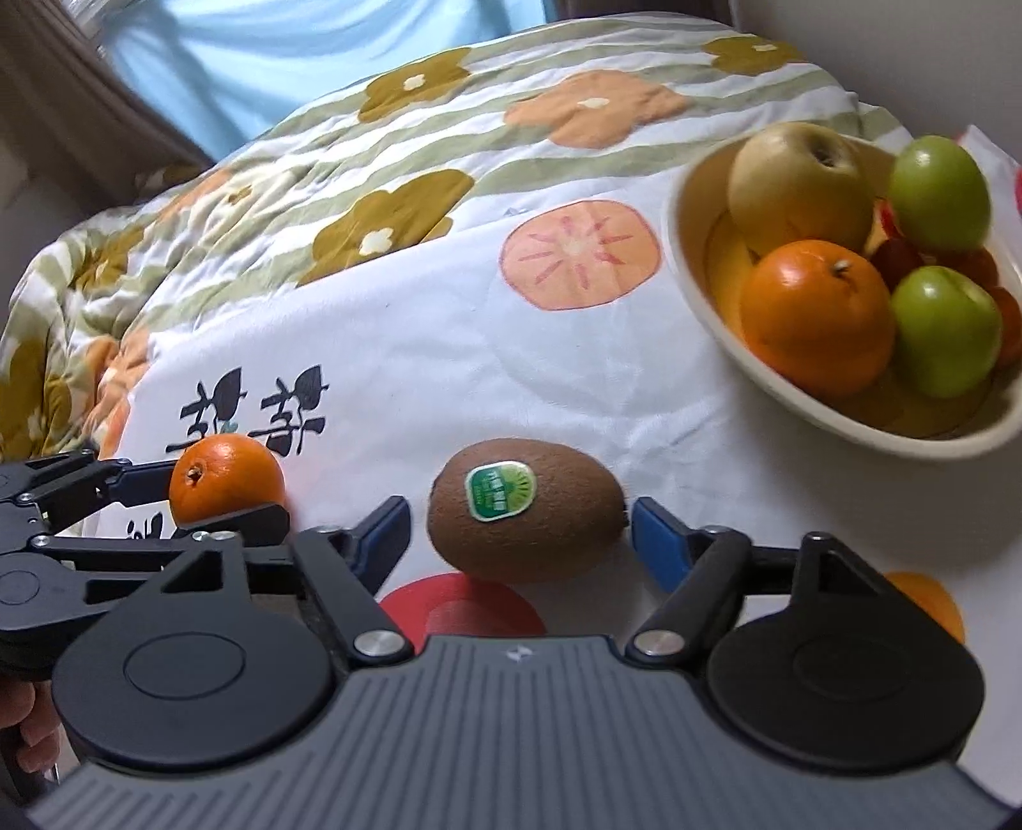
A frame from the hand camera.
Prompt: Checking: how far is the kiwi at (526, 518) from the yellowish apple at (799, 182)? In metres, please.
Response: Measured in 3D, the distance from the kiwi at (526, 518) to the yellowish apple at (799, 182) is 0.160 metres.

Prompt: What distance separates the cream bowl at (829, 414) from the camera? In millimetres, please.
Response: From where the picture was taken, the cream bowl at (829, 414) is about 127 millimetres away.

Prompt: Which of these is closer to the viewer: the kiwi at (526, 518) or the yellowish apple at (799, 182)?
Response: Between the kiwi at (526, 518) and the yellowish apple at (799, 182), the one that comes first in depth is the kiwi.

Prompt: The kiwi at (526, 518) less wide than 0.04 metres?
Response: no

